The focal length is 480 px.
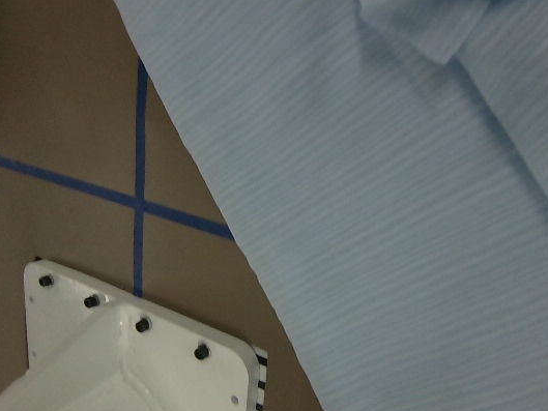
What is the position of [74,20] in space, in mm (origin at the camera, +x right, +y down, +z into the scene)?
(-156, -145, 381)

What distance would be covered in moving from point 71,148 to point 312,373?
0.268 metres

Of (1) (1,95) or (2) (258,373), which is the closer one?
(2) (258,373)

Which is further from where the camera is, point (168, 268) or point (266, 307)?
point (168, 268)

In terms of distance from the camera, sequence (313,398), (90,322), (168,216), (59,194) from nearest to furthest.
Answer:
(313,398) < (168,216) < (90,322) < (59,194)

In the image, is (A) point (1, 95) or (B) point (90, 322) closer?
(B) point (90, 322)

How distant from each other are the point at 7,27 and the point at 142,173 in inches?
7.50

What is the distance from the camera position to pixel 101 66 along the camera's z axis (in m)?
0.375

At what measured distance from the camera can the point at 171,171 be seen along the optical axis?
0.358 m

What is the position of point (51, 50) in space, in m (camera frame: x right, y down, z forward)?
(-0.183, -0.128, 0.401)

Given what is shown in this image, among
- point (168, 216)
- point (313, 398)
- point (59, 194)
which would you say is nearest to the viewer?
point (313, 398)

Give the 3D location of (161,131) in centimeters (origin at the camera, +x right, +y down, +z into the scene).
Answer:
(-8.3, -5.4, 35.5)

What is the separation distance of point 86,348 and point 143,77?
0.711ft

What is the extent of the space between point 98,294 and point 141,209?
9.0 centimetres

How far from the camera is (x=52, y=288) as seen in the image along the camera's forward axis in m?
0.449

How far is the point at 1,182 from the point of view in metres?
0.472

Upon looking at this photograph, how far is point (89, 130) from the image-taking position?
0.396m

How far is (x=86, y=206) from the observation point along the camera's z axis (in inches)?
16.34

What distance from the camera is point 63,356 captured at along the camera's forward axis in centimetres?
37.3

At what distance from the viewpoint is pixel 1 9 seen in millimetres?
425

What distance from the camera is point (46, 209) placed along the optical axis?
0.444 m

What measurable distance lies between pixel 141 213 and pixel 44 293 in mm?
153

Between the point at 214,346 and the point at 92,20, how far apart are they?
26.3 cm
